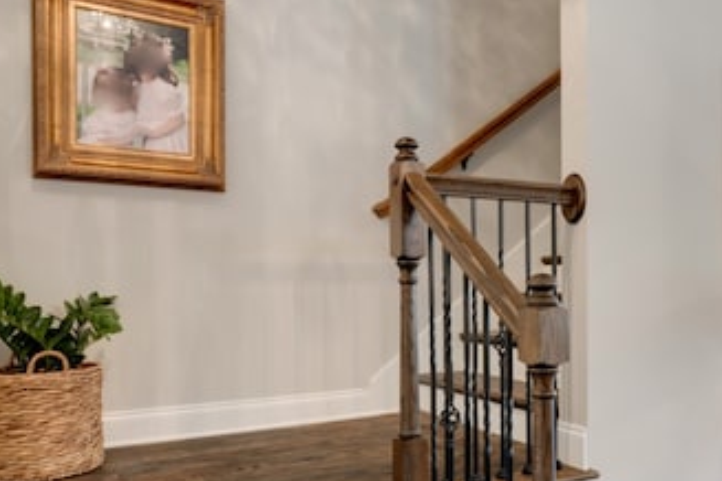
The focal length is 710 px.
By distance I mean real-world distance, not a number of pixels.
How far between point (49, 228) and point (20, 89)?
0.50 meters

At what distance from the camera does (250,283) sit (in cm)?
305

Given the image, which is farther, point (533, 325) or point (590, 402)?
point (590, 402)

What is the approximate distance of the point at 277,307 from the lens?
3.08m

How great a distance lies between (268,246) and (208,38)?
33.8 inches

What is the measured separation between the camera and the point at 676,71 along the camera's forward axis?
2.47m

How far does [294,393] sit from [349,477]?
2.97ft

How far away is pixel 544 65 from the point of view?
12.4ft

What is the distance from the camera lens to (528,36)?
12.4 ft

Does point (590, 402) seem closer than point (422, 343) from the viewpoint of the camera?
Yes

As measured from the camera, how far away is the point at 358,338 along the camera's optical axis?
3.24m

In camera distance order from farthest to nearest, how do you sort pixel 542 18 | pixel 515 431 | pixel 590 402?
pixel 542 18 > pixel 515 431 > pixel 590 402

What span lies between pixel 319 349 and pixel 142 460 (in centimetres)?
88

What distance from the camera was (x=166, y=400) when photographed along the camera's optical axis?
2.88m

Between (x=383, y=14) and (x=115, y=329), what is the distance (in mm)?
1890

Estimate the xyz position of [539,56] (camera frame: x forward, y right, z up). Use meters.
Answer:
(3.78, 0.97, 0.98)

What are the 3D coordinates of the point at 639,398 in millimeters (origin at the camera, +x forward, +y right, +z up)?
(2324, 965, -547)

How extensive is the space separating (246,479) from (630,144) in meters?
1.69

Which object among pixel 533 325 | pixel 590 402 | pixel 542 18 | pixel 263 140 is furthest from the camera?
pixel 542 18

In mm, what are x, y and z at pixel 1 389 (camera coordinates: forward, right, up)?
(2234, -1056, -451)

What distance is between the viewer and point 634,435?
2303 millimetres

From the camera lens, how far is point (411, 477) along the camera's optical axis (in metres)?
1.96

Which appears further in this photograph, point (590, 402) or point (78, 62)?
point (78, 62)
